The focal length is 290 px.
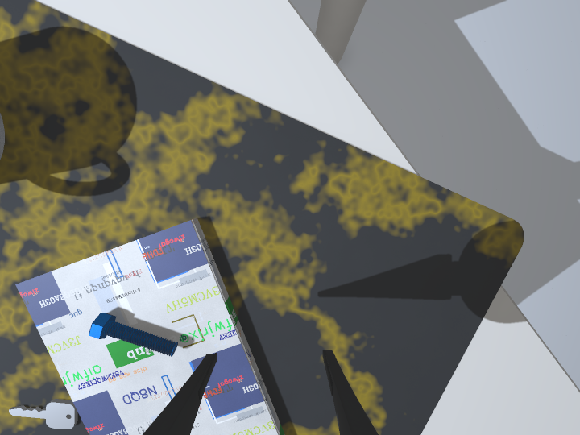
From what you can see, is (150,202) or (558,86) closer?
(150,202)

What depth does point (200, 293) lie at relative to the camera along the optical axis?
0.209 meters

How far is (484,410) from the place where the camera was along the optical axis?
0.772 ft

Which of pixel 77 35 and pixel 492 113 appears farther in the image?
pixel 492 113

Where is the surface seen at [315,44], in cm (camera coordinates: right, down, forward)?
(1.8, -12.0, 20.3)

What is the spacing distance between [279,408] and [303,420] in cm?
2.2

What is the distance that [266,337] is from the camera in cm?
22.5

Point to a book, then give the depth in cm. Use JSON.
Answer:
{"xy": [162, 304], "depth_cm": 20.9}

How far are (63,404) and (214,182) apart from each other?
0.209 meters

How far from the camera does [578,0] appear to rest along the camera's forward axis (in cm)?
84.2

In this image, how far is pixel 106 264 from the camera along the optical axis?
0.206m

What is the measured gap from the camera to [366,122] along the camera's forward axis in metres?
0.209

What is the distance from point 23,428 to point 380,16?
1074mm

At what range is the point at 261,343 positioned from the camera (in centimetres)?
22.6

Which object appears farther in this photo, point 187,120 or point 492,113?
point 492,113

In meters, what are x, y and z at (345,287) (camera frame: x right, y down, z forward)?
(0.042, 0.053, 0.221)

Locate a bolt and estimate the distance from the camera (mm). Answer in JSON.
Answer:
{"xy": [130, 334], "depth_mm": 200}

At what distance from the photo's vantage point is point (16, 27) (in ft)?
0.651

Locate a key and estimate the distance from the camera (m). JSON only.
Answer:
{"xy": [52, 413], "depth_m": 0.227}

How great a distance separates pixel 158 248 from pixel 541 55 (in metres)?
1.167
